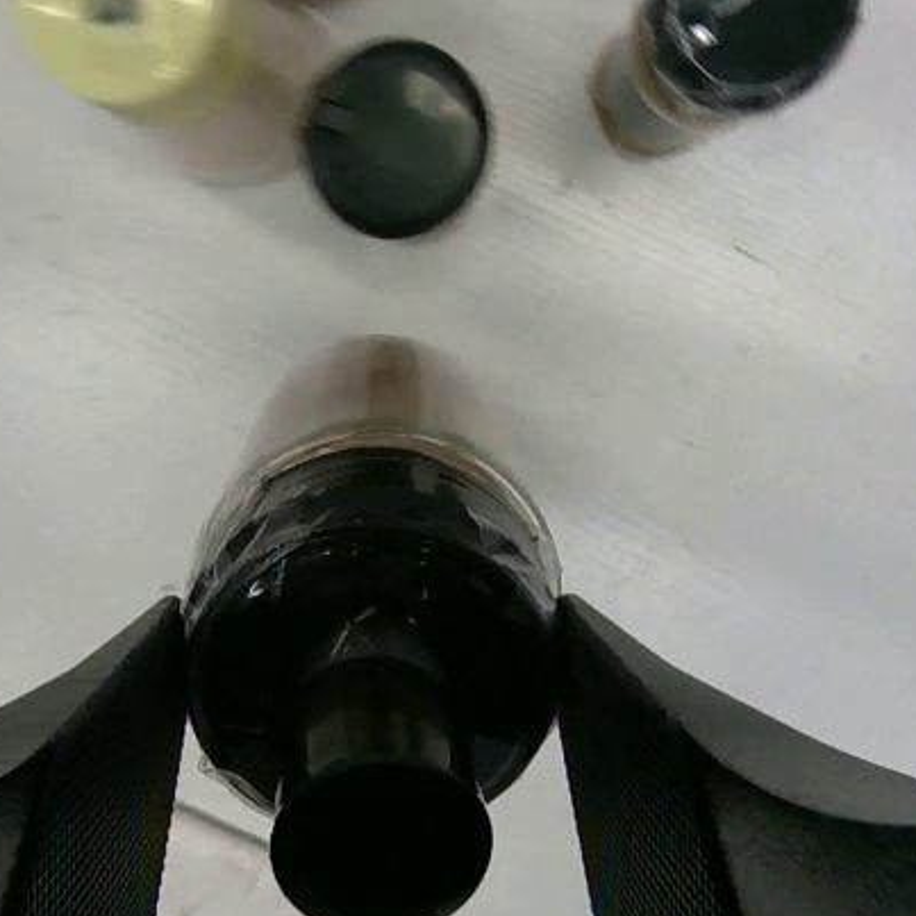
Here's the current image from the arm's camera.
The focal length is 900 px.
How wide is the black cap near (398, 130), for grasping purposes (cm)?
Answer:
It measures about 3.9 centimetres.
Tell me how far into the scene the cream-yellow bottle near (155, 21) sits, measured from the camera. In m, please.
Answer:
0.184 metres or so.
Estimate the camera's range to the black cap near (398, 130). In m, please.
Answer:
Close to 0.186 metres.
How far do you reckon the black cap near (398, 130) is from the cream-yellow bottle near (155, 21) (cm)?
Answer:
My estimate is 5.5 centimetres.
